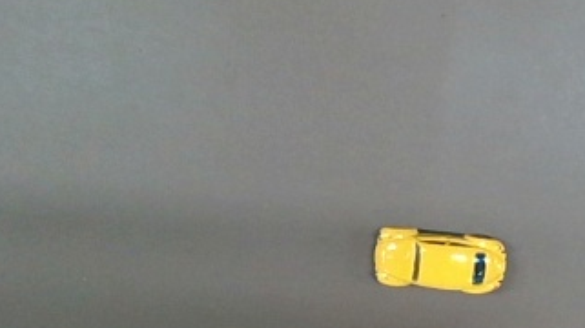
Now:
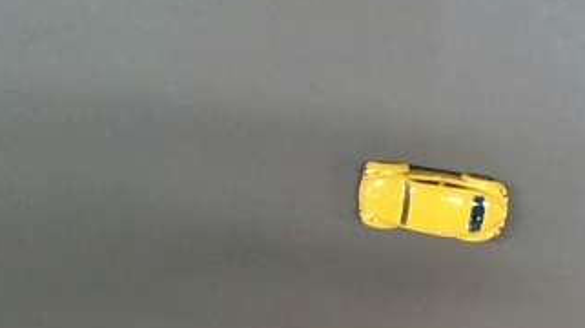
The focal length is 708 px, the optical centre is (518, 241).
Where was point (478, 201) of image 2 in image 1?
[480, 257]
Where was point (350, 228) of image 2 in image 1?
[366, 288]
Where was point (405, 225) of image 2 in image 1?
[416, 281]
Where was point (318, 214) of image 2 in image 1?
[337, 277]
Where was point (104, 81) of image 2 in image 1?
[148, 169]
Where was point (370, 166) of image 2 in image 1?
[384, 232]
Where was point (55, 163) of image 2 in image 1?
[103, 243]
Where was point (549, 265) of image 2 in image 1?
[545, 312]
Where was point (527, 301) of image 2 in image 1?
out of view
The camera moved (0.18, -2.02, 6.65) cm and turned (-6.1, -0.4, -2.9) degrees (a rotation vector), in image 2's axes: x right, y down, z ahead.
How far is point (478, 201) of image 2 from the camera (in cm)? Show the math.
Match in image 1: (480, 257)
Lens distortion: small
Without the rotation = (480, 257) rotated by (6.1, 0.4, 2.9) degrees = (486, 180)
Disparity in y = 180 - 201 = -21 px
Pixels from centre = 180 - 241 = -61 px
Depth = (focal length · move down - pixels from centre · move ahead) / disparity = (708 · (-2.02) - (-61) · 6.65) / (-21) = (-1430.16 - (-405.65)) / (-21) = -1024.51 / (-21) = 48.8 cm
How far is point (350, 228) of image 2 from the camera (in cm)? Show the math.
Match in image 1: (366, 288)
Lens distortion: small
Without the rotation = (366, 288) rotated by (6.1, 0.4, 2.9) degrees = (371, 205)
Disparity in y = 205 - 228 = -23 px
Pixels from centre = 205 - 241 = -36 px
Depth = (focal length · move down - pixels from centre · move ahead) / disparity = (708 · (-2.02) - (-36) · 6.65) / (-23) = (-1430.16 - (-239.4)) / (-23) = -1190.76 / (-23) = 51.8 cm
